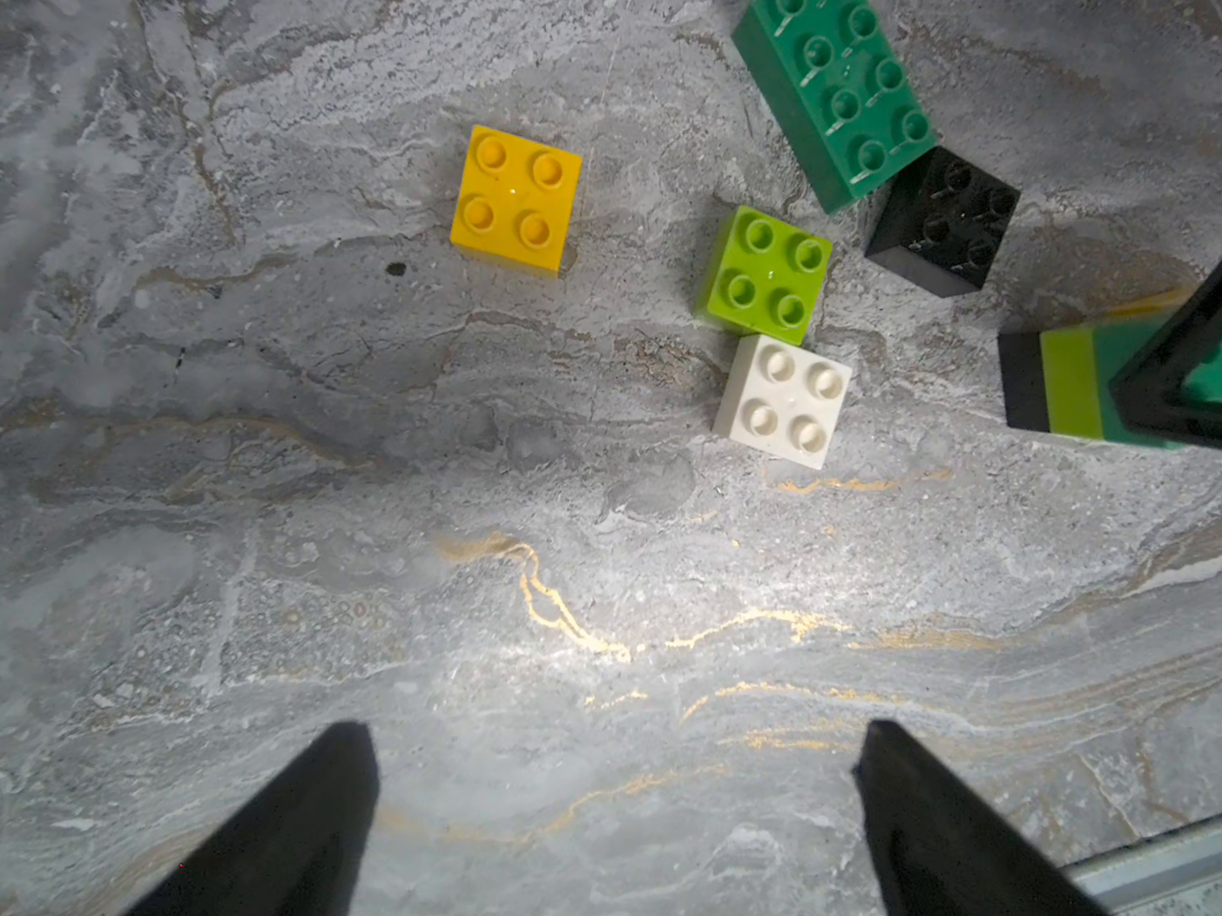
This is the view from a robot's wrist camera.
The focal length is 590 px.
Quick check: width of the yellow brick at <516, 198>? -> 1.2in
